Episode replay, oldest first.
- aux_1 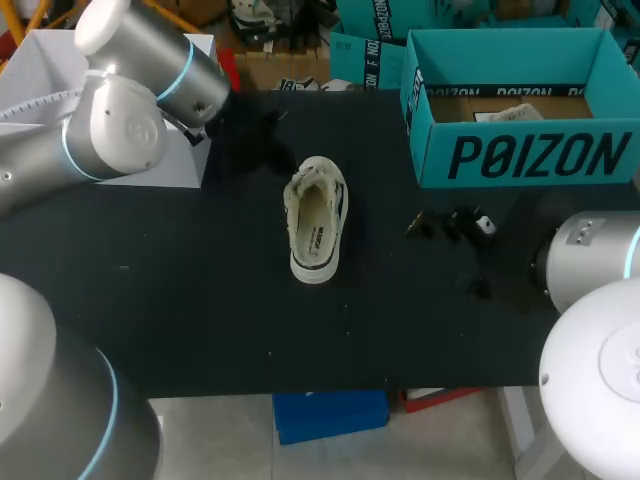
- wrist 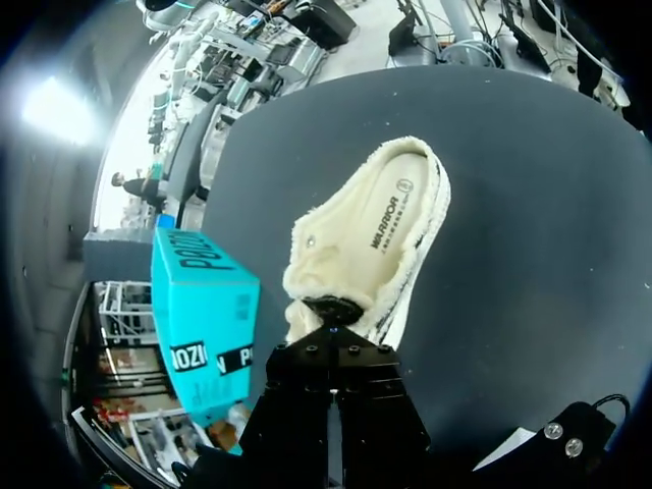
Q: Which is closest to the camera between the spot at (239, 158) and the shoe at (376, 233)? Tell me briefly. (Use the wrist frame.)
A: The closer one is the shoe at (376, 233).
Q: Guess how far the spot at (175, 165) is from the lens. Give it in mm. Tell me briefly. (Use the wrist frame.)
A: Depth: 1412 millimeters.
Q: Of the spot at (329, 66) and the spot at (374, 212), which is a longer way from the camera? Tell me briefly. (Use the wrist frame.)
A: The spot at (329, 66), I'd say.
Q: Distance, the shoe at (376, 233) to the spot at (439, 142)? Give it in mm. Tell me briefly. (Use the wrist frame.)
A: 123 millimeters or so.
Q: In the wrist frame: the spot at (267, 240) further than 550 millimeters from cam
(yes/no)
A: No
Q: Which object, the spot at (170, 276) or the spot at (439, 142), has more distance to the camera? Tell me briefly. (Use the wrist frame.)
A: The spot at (170, 276), by depth.
